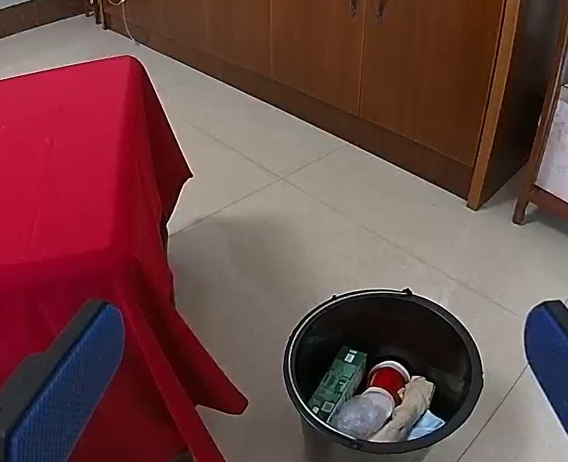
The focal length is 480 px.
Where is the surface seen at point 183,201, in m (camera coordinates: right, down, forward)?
(-0.257, -0.071, 1.213)

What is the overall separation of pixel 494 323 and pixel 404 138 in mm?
582

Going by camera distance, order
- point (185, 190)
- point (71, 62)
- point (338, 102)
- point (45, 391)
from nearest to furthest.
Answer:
1. point (45, 391)
2. point (185, 190)
3. point (338, 102)
4. point (71, 62)

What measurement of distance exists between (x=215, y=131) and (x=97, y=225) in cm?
111.9

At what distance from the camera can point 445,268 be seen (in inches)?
40.01

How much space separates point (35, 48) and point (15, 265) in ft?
8.05

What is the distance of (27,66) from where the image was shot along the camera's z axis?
205.4cm

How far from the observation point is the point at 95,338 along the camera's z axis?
0.10 metres

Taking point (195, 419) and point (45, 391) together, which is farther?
point (195, 419)

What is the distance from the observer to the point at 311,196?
1228 mm

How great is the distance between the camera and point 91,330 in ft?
0.33

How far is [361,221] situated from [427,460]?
0.61m

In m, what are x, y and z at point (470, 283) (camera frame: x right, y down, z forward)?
(0.398, 0.120, 0.979)

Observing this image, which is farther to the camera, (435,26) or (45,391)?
(435,26)

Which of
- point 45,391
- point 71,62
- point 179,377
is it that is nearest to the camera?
point 45,391

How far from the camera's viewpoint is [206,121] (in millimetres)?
1548

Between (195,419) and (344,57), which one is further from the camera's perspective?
(344,57)

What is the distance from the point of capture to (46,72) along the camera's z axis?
73.7 cm

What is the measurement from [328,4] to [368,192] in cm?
53.2

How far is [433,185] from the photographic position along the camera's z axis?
125.7cm

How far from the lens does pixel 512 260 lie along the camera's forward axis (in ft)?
3.36

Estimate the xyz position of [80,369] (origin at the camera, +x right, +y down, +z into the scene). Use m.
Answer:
(-0.043, 0.030, 0.093)

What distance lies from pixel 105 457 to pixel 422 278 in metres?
0.71
